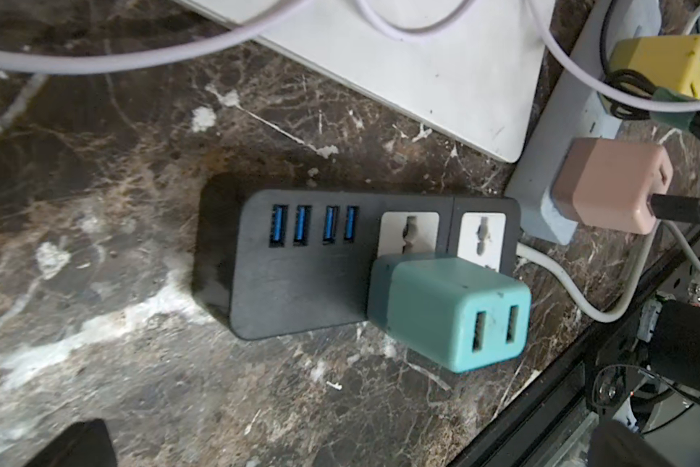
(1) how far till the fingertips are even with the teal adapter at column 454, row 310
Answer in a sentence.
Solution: Along the tool axis, the teal adapter at column 454, row 310 sits beyond the tool tip by 5.7 centimetres.
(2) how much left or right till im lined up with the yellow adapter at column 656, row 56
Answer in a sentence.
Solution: The lateral shift required before the jaws line up with the yellow adapter at column 656, row 56 is 17.5 centimetres to the right.
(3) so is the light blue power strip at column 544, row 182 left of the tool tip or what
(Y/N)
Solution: N
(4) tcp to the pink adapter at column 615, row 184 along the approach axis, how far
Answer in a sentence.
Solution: Along the tool axis, the pink adapter at column 615, row 184 sits beyond the tool tip by 14.9 centimetres.
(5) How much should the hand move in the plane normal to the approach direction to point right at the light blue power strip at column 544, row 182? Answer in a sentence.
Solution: In the end effector's frame, pointing the fingers straight at the light blue power strip at column 544, row 182 calls for a shift of 10.9 centimetres to the right and 3.7 centimetres down.
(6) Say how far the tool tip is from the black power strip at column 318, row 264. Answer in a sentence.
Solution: The distance from the fingertips to the black power strip at column 318, row 264 is 8.1 centimetres.
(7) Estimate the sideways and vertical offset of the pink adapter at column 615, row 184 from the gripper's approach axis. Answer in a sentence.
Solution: The sideways and vertical offset from the gripper's axis to the pink adapter at column 615, row 184 is 13.3 centimetres to the right and 2.6 centimetres down.
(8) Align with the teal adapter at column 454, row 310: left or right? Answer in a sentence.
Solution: In the photo, the teal adapter at column 454, row 310 is found to the right of the gripper.
